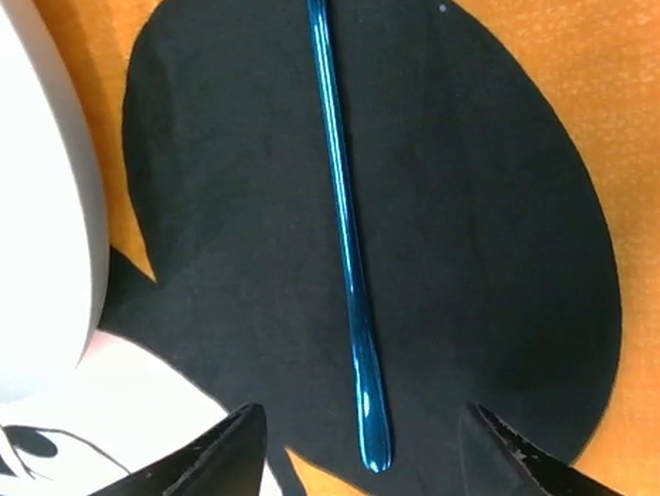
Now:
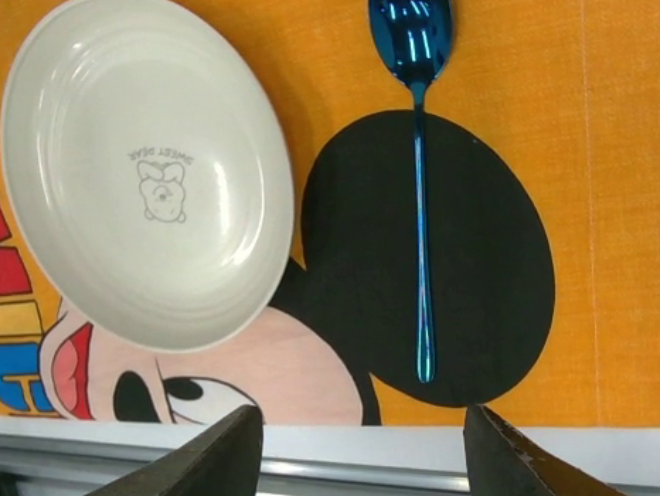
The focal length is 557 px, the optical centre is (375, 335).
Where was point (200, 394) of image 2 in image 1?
[54, 451]
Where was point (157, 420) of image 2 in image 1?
[11, 472]
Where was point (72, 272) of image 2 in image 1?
out of view
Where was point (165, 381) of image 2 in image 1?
[5, 429]
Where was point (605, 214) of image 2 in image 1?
out of view
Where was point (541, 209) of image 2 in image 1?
[601, 168]
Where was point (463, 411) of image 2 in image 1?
out of view
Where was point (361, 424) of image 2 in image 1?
out of view
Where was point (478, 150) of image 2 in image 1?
[452, 31]
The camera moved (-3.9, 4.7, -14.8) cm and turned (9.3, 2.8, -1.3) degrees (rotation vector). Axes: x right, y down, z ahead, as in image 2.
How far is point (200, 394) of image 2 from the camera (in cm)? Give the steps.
Match in image 1: (54, 451)
Lens distortion: small
Corrected for the turn = (54, 451) rotated by (-9.3, -2.8, 1.3) degrees = (-4, 546)
Disparity in x = -4 − 200 = -204 px
Pixels from centre = -4 − 375 = -379 px
Depth = (focal length × move right − pixels from centre × move ahead) ÷ disparity = (557 × (-3.9) − (-379) × (-14.8)) ÷ (-204) = (-2172.3 − 5609.2) ÷ (-204) = -7781.5 ÷ (-204) = 38.1 cm
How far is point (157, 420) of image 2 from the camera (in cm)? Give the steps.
Match in image 1: (11, 472)
Lens distortion: small
Corrected for the turn = (11, 472) rotated by (-9.3, -2.8, 1.3) degrees = (-56, 570)
Disparity in x = -56 − 157 = -213 px
Pixels from centre = -56 − 375 = -431 px
Depth = (focal length × move right − pixels from centre × move ahead) ÷ disparity = (557 × (-3.9) − (-431) × (-14.8)) ÷ (-213) = (-2172.3 − 6378.8) ÷ (-213) = -8551.1 ÷ (-213) = 40.1 cm
